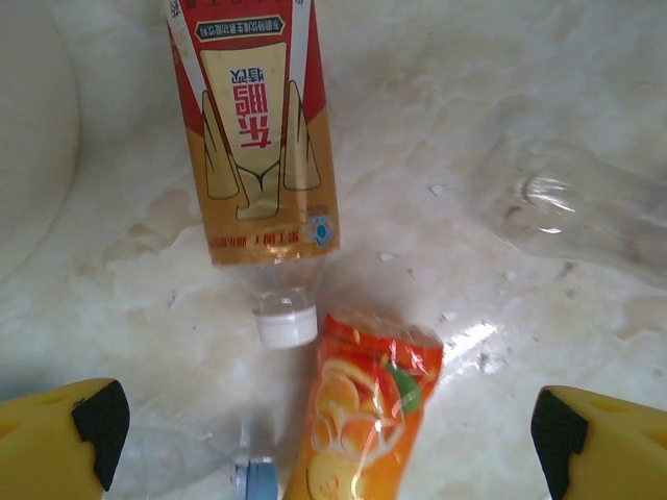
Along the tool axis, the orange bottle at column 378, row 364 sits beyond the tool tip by 0.078 m.
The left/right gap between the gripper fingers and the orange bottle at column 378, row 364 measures 0.023 m to the right.
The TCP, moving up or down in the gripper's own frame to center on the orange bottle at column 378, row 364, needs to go 0.056 m down.
